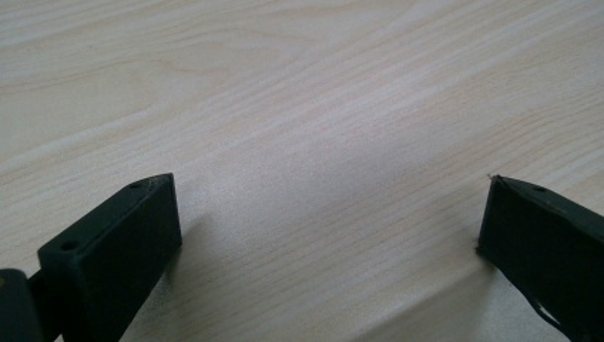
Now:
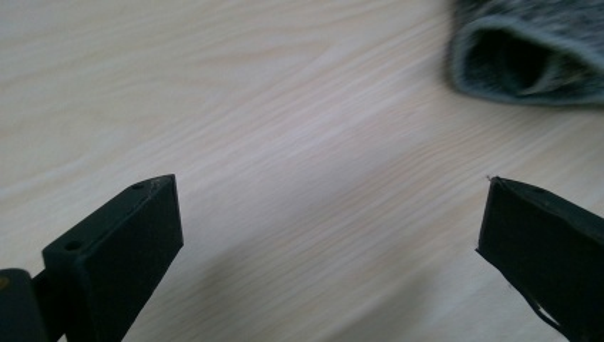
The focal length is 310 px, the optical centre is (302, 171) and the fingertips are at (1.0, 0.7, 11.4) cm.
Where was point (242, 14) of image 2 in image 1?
out of view
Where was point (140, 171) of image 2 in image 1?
[213, 124]
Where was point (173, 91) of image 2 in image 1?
[246, 43]
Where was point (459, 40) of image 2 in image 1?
out of view
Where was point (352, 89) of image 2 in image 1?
[448, 46]
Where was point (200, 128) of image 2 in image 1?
[276, 82]
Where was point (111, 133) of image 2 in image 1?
[182, 83]
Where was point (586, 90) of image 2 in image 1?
out of view
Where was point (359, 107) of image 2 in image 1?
[457, 66]
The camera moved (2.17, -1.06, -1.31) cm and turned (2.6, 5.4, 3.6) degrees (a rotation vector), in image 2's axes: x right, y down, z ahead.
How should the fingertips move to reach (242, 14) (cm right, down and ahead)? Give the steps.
Match in image 1: out of view, so can't triangulate
Estimated depth: about 18.0 cm
Right of the camera = (x - centre x) * depth / focal length = (242 - 302) * 18.0 / 310 = -3.5 cm
Down from the camera = (y - centre y) * depth / focal length = (14 - 171) * 18.0 / 310 = -9.1 cm
From the fingertips = (right, down, depth) - fingertips = (-3.5, -9.1, 18.0) - (1.0, 0.7, 11.4) = (-4.5, -9.8, 6.6) cm
Between the fingers? no
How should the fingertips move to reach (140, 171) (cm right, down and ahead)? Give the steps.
Match in image 1: (213, 124)
Lens distortion: small
Without the rotation = (213, 124) rotated by (-2.6, -5.4, -3.6) degrees = (179, 144)
Parallax in x = 179 - 140 = 39 px
Pixels from centre = 179 - 302 = -123 px
Depth = (focal length * move right - pixels from centre * move ahead) / parallax = (310 * 2.17 - (-123) * (-1.31)) / 39 = (672.7 - 161.13) / 39 = 511.57 / 39 = 13.1 cm
Right of the camera = (x - centre x) * depth / focal length = (140 - 302) * 13.1 / 310 = -6.8 cm
Down from the camera = (y - centre y) * depth / focal length = (171 - 171) * 13.1 / 310 = 0.0 cm
From the fingertips = (right, down, depth) - fingertips = (-6.8, 0.0, 13.1) - (1.0, 0.7, 11.4) = (-7.8, -0.7, 1.7) cm
Between the fingers? no
